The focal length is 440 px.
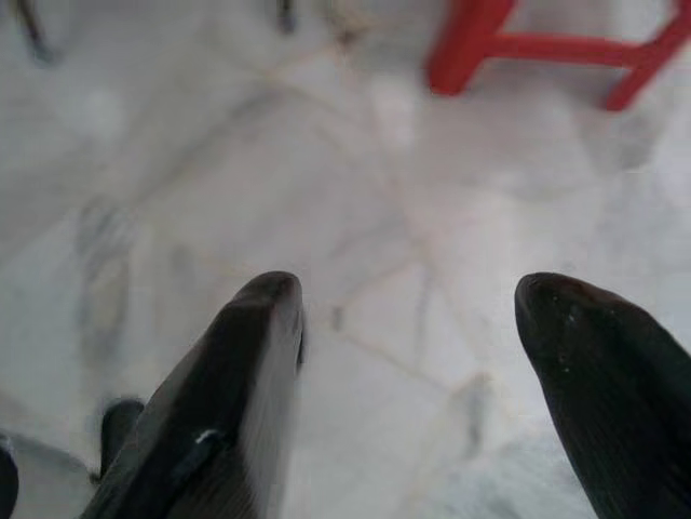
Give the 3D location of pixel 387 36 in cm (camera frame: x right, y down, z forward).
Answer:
(8.2, -39.5, 79.6)

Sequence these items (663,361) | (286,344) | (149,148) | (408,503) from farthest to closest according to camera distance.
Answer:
(149,148) > (408,503) > (286,344) > (663,361)

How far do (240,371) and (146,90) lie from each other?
0.862m

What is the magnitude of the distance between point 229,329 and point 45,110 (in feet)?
2.969

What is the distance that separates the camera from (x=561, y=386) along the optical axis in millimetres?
81

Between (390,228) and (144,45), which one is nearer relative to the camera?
(390,228)

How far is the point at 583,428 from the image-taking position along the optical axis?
75mm

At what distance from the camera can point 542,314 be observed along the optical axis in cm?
8.7

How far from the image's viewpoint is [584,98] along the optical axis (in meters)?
0.821

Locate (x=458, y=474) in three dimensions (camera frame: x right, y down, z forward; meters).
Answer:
(0.166, 0.315, 0.625)

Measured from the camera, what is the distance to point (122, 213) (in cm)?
68.7

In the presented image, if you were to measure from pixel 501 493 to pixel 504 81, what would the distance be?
69.5 cm

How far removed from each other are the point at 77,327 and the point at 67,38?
1.752 feet

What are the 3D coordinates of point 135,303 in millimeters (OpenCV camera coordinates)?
(-314, 75, 667)

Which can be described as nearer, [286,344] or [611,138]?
[286,344]

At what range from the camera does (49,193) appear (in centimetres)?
70.6

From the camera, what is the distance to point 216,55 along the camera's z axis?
0.801m

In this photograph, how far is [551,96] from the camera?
32.30 inches

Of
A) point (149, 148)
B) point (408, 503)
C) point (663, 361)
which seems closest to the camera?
point (663, 361)

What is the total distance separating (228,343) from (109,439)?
27.69 inches

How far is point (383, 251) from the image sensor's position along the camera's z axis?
66.8cm

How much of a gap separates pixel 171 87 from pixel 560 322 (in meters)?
0.853

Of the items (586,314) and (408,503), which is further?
(408,503)
